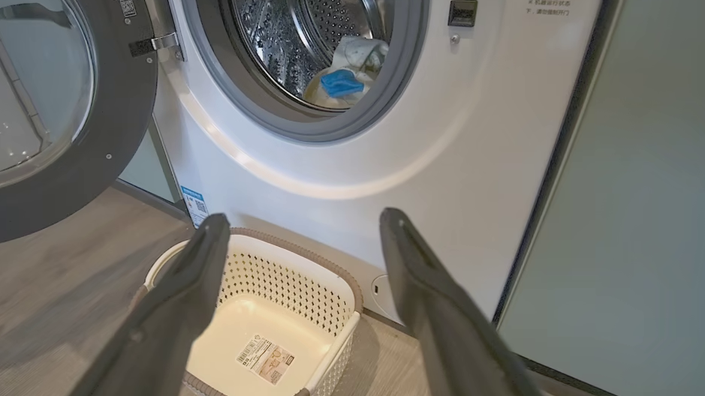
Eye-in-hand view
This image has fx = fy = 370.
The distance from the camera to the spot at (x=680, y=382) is 40.7cm.
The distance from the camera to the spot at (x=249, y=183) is 56.4cm.
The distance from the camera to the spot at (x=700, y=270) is 33.1cm.
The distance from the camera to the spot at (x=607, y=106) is 29.0cm.
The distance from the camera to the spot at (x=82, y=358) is 55.7cm.
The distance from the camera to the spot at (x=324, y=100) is 57.3cm.
